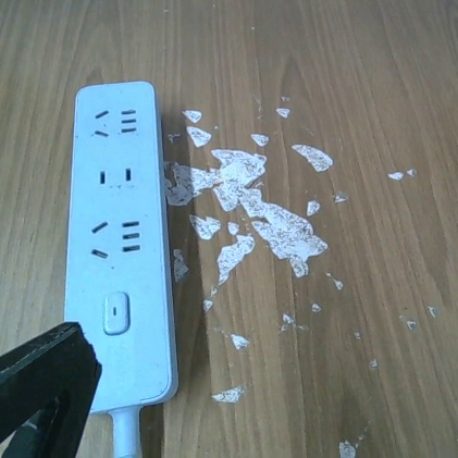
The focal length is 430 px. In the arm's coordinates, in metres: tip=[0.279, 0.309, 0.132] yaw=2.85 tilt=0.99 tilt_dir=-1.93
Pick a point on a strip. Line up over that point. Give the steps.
Strip: pixel (123, 231)
Spot straight below the gripper: (268, 397)
Gap right in the image ≈ -0.072 m
Gap up in the image ≈ 0.070 m
Image right, in the arm's axes = (cos(yaw), sin(yaw)) = (cos(2.85), sin(2.85)) = (-0.958, 0.287)
Image up, in the arm's axes = (-sin(yaw), cos(yaw)) = (-0.287, -0.958)
Move = gap right * image right + gap up * image up = -0.072 * (-0.958, 0.287) + 0.070 * (-0.287, -0.958) = (0.049, -0.088) m
New position = tip + move = (0.279, 0.309) + (0.049, -0.088) = (0.328, 0.221) m
Length of the move = sqrt(0.049^2 + (-0.088)^2) = 0.101 m
Already lined up (within 0.02 m)? 0.101 >= 0.02, so no
